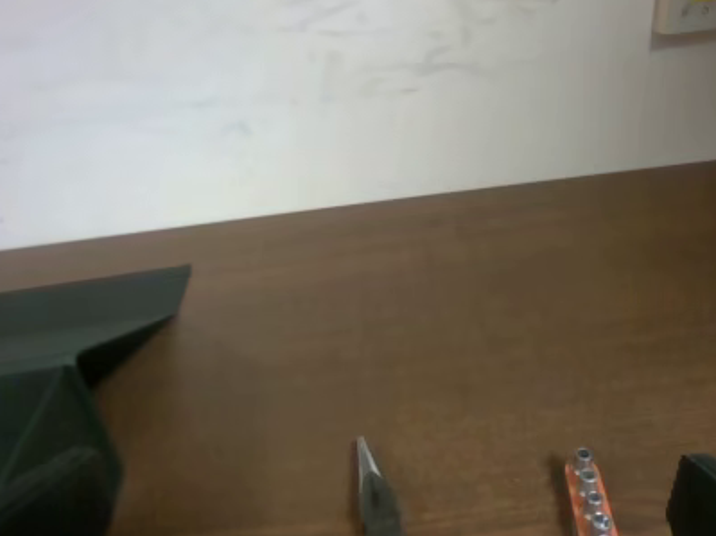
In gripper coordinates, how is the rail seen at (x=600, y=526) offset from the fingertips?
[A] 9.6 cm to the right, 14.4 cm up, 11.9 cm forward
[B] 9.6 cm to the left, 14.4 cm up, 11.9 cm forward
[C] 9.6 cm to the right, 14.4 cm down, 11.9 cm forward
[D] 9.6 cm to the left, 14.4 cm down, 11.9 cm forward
C
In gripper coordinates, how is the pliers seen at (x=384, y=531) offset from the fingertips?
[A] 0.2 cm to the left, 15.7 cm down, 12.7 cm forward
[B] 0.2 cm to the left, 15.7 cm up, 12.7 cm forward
A
